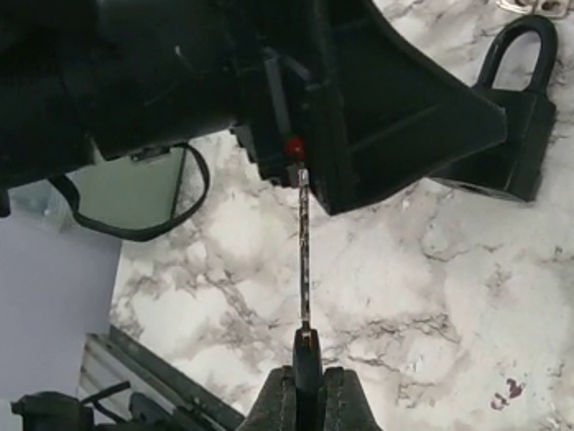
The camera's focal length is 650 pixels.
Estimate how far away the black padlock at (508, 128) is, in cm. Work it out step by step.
True size ≈ 8.4 cm
Edge pixels: (480, 193), (554, 28)
Apparent size = √((554 − 480)² + (193 − 28)²) = 181 px
Depth = focal length × true size / apparent size = 650 × 8.4 / 181 = 30.2 cm
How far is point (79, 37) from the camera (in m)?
0.209
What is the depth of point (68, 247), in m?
0.790
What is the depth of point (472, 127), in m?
0.254
